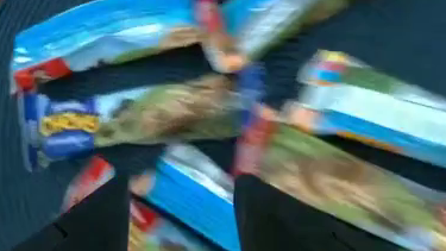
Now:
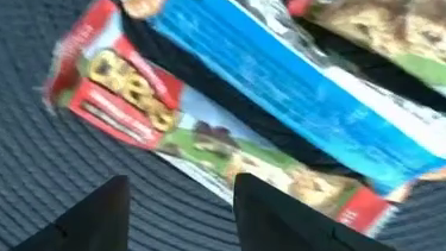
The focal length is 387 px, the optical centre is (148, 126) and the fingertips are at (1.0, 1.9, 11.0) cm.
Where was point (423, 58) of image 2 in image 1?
[339, 205]
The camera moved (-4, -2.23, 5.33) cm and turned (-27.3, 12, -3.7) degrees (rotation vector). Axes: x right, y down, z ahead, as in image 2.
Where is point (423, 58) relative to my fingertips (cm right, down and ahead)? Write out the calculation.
Match in image 1: (339, 205)
Lens distortion: small
Corrected for the turn = (339, 205) rotated by (27.3, -12, 3.7) degrees = (248, 26)
Shift in x = 248 − 423 = -175 px
Pixels from centre = 248 − 148 = 100 px
Depth = (focal length × move right − pixels from centre × move ahead) ÷ shift = (387 × (-4) − 100 × 5.33) ÷ (-175) = (-1548 − 533) ÷ (-175) = -2081 ÷ (-175) = 11.9 cm
Right of the camera = (x − centre x) × depth ÷ focal length = (423 − 148) × 11.9 ÷ 387 = 8.5 cm
Down from the camera = (y − centre y) × depth ÷ focal length = (58 − 126) × 11.9 ÷ 387 = -2.1 cm
From the fingertips = (right, down, depth) − fingertips = (8.5, -2.1, 11.9) − (1.0, 1.9, 11.0) = (7.5, -4.0, 0.9) cm
Between the fingers? no
